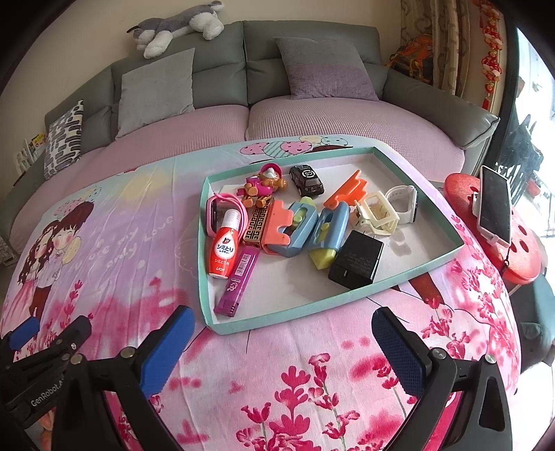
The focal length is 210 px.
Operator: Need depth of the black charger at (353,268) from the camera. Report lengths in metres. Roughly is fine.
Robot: Approximately 0.18 metres.
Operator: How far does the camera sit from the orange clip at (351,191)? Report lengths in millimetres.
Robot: Approximately 231 millimetres.
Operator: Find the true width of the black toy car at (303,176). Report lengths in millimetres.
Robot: Approximately 32 millimetres.
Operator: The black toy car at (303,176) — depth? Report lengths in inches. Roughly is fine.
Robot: Approximately 11 inches.
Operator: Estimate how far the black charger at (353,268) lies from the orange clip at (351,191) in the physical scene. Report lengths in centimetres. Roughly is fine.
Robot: Approximately 10 centimetres.
